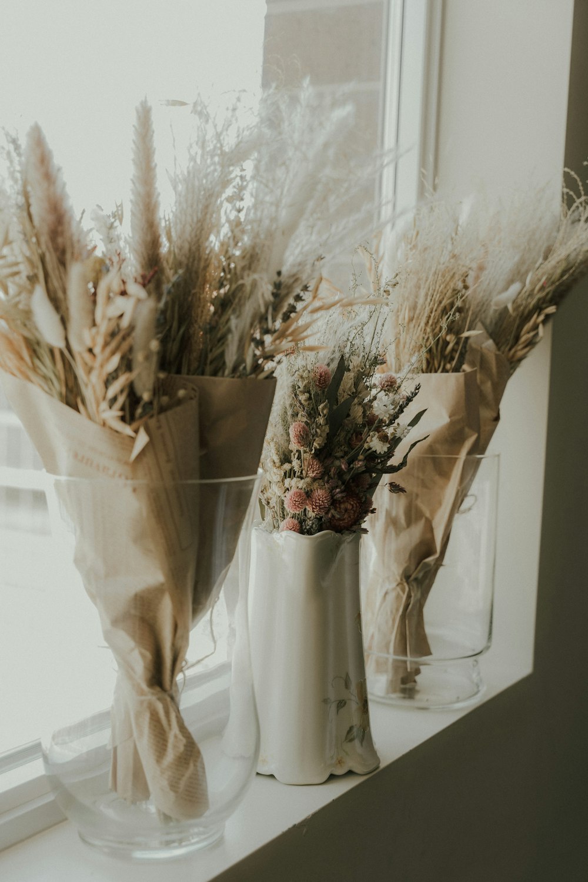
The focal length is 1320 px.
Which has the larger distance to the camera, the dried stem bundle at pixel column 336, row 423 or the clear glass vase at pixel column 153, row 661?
the dried stem bundle
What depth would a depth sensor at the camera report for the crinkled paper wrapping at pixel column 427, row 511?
approx. 1.20 m
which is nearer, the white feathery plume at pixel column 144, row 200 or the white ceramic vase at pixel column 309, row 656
the white feathery plume
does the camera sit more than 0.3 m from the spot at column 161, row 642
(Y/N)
Y
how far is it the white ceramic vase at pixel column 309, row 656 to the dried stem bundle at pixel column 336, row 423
approx. 0.18 m
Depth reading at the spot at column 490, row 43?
approx. 1.40 m
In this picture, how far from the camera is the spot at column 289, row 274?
approx. 0.84 m
